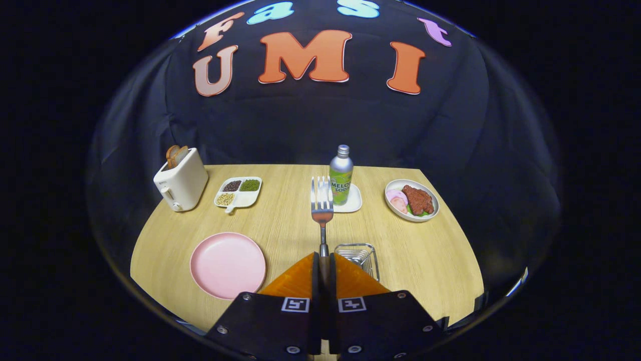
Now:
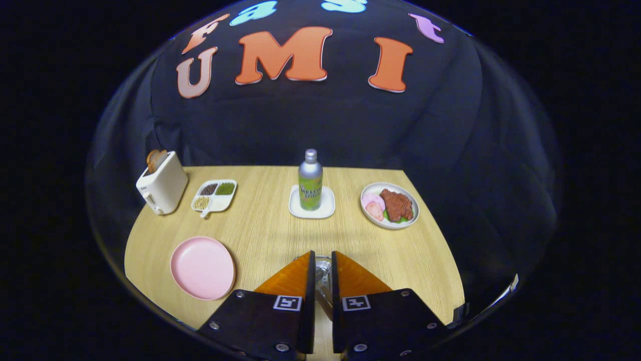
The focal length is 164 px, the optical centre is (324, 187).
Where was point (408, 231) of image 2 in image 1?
[430, 224]
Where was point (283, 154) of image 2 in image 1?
[305, 153]
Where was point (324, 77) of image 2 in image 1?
[346, 79]
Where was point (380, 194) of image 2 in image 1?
[402, 190]
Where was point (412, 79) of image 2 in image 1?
[426, 82]
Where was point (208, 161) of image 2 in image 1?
[226, 161]
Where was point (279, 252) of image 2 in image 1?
[310, 247]
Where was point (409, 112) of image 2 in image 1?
[424, 113]
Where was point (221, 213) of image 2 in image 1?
[247, 209]
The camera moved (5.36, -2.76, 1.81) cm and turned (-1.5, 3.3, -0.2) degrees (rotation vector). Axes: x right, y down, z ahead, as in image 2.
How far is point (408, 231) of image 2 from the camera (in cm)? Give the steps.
In image 1: (430, 224)
Lens distortion: too large to triangulate
Depth by eye ≈ 40.8 cm
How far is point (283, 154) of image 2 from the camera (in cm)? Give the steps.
In image 1: (305, 153)
Lens distortion: too large to triangulate
Depth by eye ≈ 70.3 cm
